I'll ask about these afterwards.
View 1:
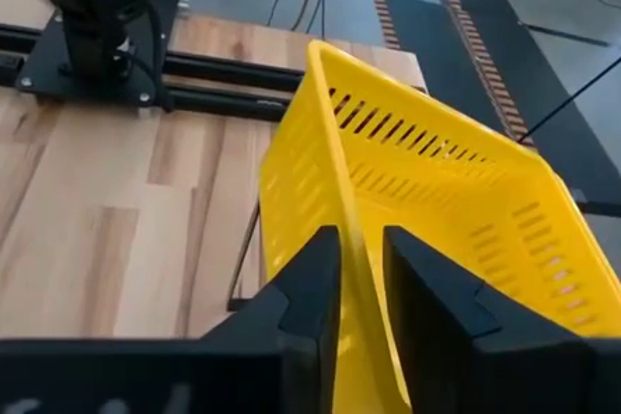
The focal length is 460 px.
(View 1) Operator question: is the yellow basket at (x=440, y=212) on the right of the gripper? Yes.
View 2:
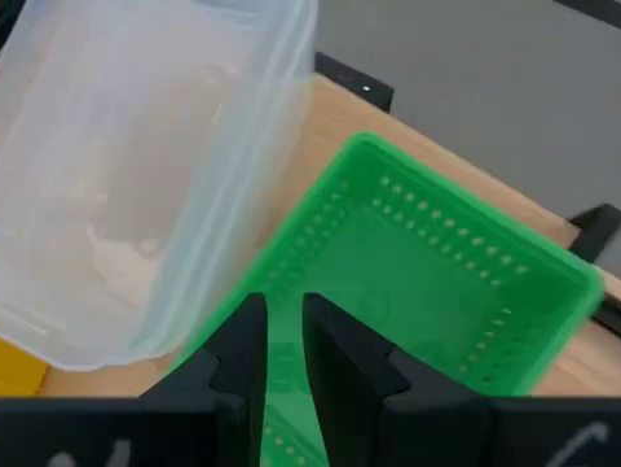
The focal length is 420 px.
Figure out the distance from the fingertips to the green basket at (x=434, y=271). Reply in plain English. 13.7 centimetres in a straight line.
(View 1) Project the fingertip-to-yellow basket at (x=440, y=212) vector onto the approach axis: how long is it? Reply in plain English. I'd say 13.3 centimetres.
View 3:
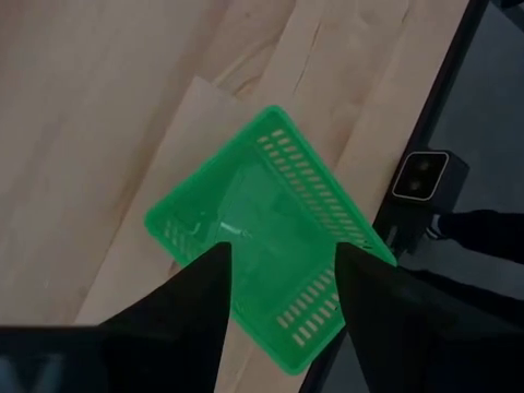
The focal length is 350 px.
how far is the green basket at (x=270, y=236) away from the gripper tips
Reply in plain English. 18.3 centimetres in a straight line.
